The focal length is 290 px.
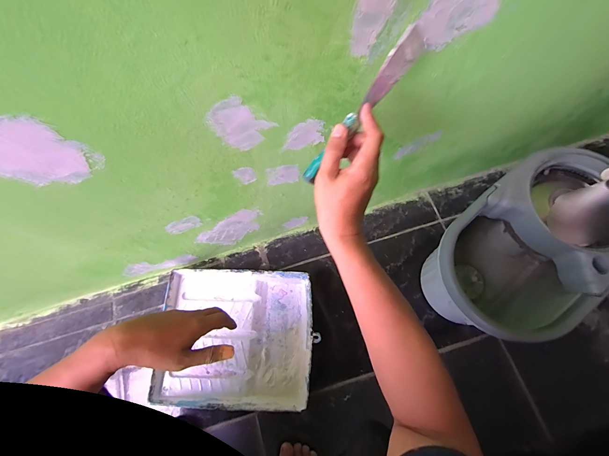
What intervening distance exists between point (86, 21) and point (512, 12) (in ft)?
1.44

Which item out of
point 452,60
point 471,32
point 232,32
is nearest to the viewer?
point 232,32

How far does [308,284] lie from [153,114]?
0.48 meters

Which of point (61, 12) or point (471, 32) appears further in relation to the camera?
point (471, 32)

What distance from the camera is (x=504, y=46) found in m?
0.39

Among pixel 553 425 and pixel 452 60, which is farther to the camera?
pixel 553 425

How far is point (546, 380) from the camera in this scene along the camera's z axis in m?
0.67

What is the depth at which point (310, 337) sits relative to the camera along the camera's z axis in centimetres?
63.6

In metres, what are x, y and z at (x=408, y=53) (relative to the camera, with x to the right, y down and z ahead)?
(0.119, -0.200, 0.328)

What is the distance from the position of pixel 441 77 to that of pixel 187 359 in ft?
1.68

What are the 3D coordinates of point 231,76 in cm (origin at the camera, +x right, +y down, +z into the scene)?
(-7.6, -16.0, 30.1)

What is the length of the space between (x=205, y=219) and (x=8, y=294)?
0.46 metres

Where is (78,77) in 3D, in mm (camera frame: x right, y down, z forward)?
(-198, -132, 250)

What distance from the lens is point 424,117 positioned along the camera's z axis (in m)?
0.48

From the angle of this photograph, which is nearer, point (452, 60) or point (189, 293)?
point (452, 60)

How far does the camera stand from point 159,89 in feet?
0.94

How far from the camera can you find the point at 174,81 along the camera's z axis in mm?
284

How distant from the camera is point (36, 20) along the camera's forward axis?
0.675 ft

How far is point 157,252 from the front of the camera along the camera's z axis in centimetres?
63.7

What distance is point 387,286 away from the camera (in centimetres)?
32.9

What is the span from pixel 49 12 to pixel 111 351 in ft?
1.01

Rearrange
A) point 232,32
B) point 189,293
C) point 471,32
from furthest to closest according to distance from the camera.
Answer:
point 189,293 > point 471,32 > point 232,32

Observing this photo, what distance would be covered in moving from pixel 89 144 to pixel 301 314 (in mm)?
548
